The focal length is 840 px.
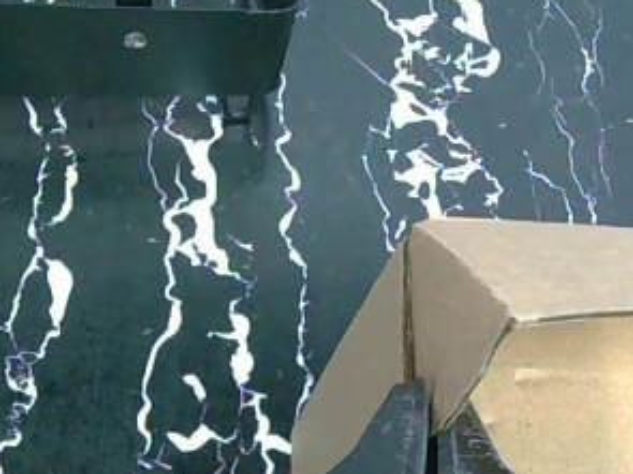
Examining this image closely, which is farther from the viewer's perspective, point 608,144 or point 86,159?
point 608,144

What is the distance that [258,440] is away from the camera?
323mm

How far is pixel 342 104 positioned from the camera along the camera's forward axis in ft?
1.294

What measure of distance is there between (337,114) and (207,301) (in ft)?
0.356

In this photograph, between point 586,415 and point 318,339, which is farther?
point 318,339

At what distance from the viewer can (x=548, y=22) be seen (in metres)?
0.437

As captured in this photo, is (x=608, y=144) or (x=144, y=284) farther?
(x=608, y=144)

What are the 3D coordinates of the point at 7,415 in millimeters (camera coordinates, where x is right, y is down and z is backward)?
(-110, 65, -315)

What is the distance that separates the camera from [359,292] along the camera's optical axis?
35.5 centimetres

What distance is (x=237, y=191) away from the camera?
1.204ft

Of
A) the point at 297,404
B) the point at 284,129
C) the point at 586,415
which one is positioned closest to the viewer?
the point at 586,415

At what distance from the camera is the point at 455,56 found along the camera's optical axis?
0.417 meters

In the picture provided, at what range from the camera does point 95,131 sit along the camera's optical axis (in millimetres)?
369

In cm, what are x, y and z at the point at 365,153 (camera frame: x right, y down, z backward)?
(2.3, -3.8, -38.5)

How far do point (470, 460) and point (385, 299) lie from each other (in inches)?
2.45

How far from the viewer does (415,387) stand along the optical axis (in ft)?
0.459

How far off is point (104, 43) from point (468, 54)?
180 millimetres

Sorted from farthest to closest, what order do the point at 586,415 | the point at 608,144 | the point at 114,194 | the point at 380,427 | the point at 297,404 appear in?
the point at 608,144
the point at 114,194
the point at 297,404
the point at 586,415
the point at 380,427

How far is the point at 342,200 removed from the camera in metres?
0.373

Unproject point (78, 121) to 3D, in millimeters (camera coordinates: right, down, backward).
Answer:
(-97, -47, -370)

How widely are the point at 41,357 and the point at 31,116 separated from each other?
0.103 m

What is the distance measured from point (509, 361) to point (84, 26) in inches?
8.41
